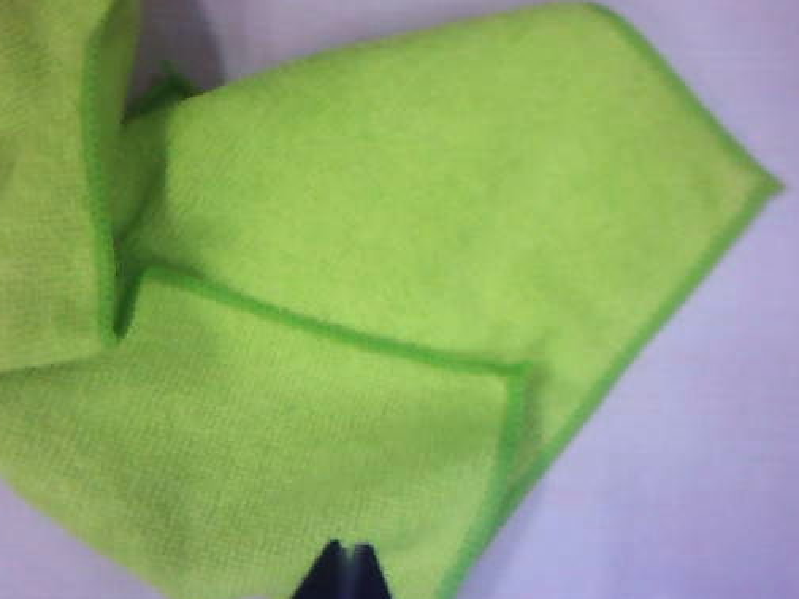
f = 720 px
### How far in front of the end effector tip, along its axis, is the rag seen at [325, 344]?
around 108 mm

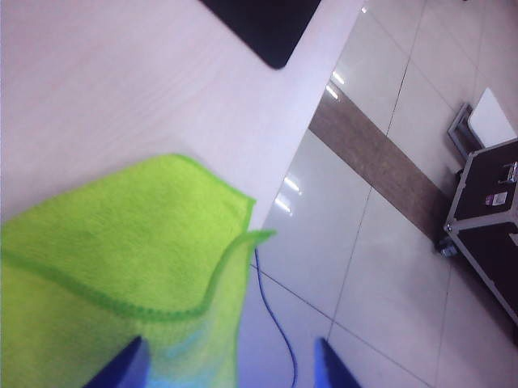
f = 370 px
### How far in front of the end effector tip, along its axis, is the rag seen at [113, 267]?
around 101 mm

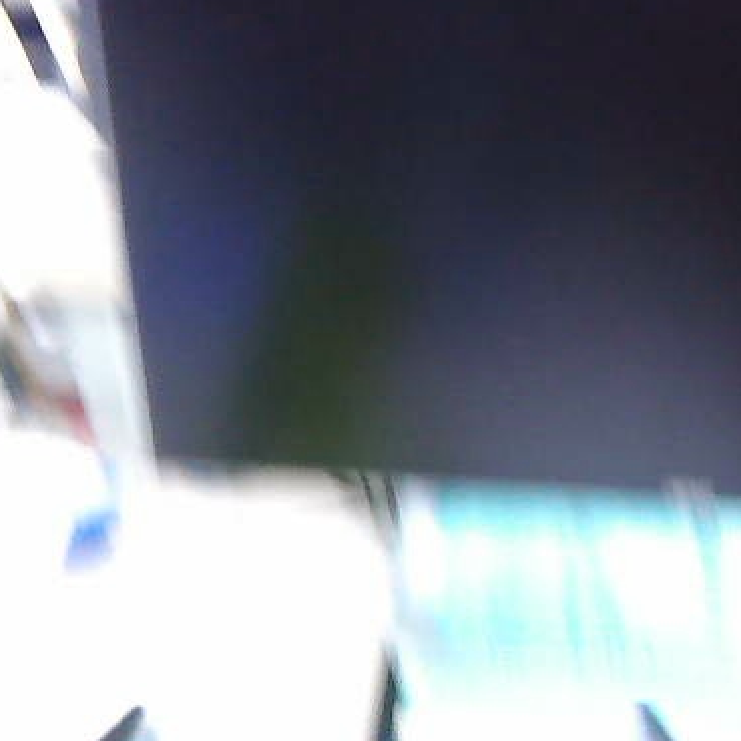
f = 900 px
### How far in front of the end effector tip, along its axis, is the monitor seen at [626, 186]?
around 253 mm

